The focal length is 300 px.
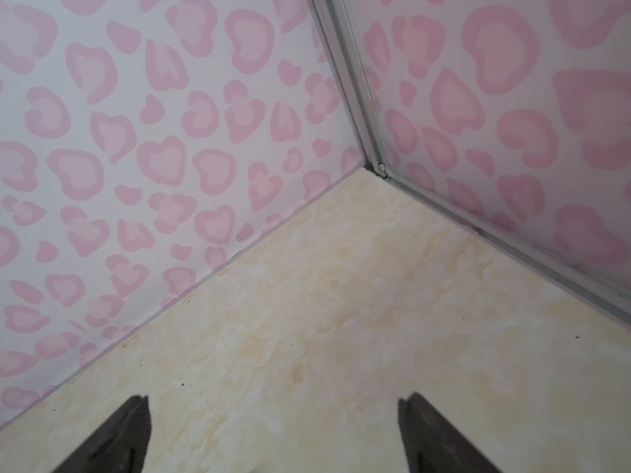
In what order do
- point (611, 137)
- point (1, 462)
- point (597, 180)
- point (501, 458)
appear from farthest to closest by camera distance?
point (1, 462)
point (597, 180)
point (611, 137)
point (501, 458)

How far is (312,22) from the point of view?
1.433 feet

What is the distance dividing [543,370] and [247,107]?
0.437 meters

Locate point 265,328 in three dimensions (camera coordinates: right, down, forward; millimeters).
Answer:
(-67, 113, 385)

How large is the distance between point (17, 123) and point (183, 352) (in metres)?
0.361

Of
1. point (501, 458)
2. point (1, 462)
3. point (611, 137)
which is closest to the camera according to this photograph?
point (501, 458)

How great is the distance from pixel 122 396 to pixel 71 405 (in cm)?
12.5

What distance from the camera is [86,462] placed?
0.195 feet

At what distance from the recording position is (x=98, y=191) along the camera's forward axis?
40.7 cm

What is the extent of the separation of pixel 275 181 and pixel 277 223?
3.07 inches

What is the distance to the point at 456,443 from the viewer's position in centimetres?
7.6

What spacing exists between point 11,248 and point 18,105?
19.9 centimetres

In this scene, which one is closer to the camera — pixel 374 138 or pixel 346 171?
pixel 374 138

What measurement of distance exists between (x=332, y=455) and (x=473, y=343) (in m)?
0.154

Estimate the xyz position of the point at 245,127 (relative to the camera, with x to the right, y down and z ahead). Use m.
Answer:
(-0.112, -0.159, 0.459)

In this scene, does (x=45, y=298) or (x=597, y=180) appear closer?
(x=597, y=180)

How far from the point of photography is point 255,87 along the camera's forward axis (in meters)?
0.439

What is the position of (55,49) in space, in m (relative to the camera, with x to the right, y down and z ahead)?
(-0.317, -0.215, 0.324)

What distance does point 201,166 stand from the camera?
0.455 meters

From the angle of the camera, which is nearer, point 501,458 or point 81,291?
point 501,458

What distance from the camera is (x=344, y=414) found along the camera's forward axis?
284 mm

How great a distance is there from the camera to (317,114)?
49.8 centimetres

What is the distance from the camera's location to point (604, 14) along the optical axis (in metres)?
0.219
